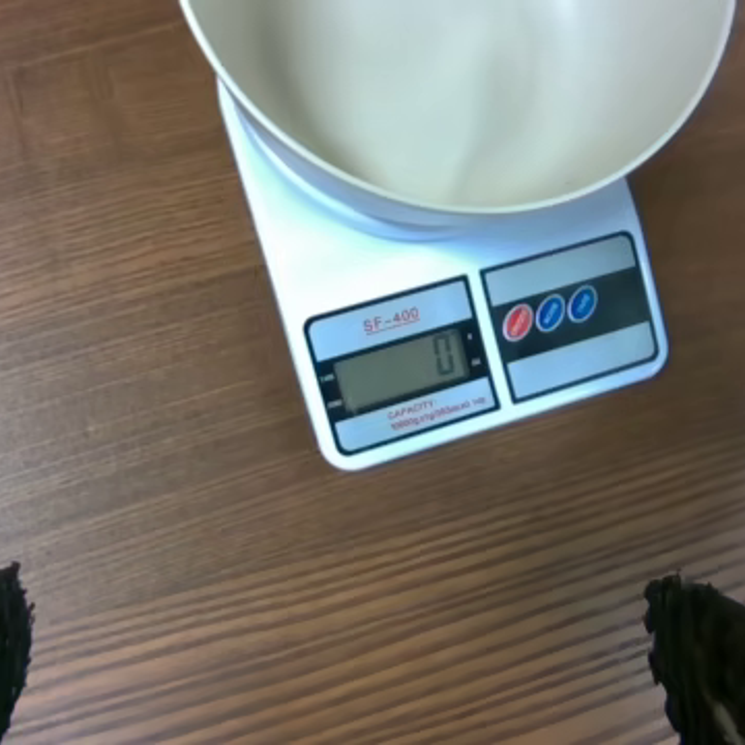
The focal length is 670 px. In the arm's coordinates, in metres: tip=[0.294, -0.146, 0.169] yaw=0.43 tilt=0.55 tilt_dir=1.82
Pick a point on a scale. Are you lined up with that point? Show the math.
Scale: pixel (474, 328)
Going straight down, the gripper lands at: (305, 494)
Offset right in the image ≈ 0.066 m
Offset up in the image ≈ 0.067 m
Image right, in the arm's axes = (cos(yaw), sin(yaw)) = (cos(0.43), sin(0.43)) = (0.909, 0.417)
Image up, in the arm's axes = (-sin(yaw), cos(yaw)) = (-0.417, 0.909)
Move = offset right * image right + offset up * image up = 0.066 * (0.909, 0.417) + 0.067 * (-0.417, 0.909) = (0.032, 0.088) m
Goal = tip + move = (0.294, -0.146) + (0.032, 0.088) = (0.326, -0.058) m
Length of the move = sqrt(0.032^2 + 0.088^2) = 0.094 m
Lined up (within 0.02 m)? 0.094 >= 0.02, so no
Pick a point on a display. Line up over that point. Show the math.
Display: pixel (406, 369)
Going straight down, the gripper lands at: (305, 494)
Offset right in the image ≈ 0.038 m
Offset up in the image ≈ 0.050 m
Image right, in the arm's axes = (cos(yaw), sin(yaw)) = (cos(0.43), sin(0.43)) = (0.909, 0.417)
Image up, in the arm's axes = (-sin(yaw), cos(yaw)) = (-0.417, 0.909)
Move = offset right * image right + offset up * image up = 0.038 * (0.909, 0.417) + 0.050 * (-0.417, 0.909) = (0.014, 0.061) m
Goal = tip + move = (0.294, -0.146) + (0.014, 0.061) = (0.308, -0.085) m
Length of the move = sqrt(0.014^2 + 0.061^2) = 0.063 m
Lined up before the move (within 0.02 m)? 0.063 >= 0.02, so no
